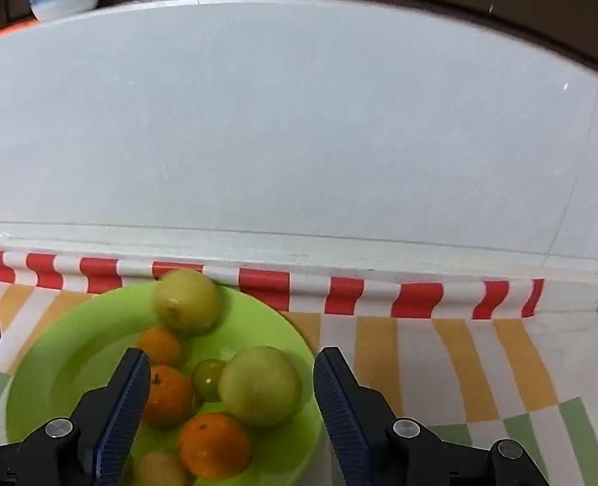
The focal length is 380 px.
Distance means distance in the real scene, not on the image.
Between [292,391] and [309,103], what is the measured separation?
0.188 meters

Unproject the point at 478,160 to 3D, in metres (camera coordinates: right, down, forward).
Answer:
(0.148, -0.066, 0.275)

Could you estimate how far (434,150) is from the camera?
271 millimetres

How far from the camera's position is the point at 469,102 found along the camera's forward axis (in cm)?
24.9

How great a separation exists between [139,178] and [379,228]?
20.0 centimetres

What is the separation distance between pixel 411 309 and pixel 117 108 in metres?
0.293

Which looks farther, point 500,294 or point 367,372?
point 500,294

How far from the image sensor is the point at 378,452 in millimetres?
65

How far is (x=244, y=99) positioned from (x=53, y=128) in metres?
0.159

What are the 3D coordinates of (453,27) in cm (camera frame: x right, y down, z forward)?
(11.6, -15.0, 21.8)

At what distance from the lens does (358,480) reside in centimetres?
6.4

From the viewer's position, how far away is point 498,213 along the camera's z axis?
0.301 m

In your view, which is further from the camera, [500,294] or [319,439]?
[500,294]

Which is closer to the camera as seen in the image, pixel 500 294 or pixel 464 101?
pixel 464 101

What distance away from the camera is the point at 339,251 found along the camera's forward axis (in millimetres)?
316

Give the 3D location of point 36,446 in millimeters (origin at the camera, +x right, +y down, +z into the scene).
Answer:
(-51, 42, 54)

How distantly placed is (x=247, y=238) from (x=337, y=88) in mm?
141

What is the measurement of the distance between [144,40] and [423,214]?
25.3 cm

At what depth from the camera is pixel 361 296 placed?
12.18 inches

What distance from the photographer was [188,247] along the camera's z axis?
311 millimetres

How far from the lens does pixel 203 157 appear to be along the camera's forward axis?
0.270 m

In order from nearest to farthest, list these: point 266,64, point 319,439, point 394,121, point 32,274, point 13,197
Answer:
point 319,439, point 266,64, point 394,121, point 13,197, point 32,274

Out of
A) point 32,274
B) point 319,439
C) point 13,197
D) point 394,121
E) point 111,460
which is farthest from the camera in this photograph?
point 32,274
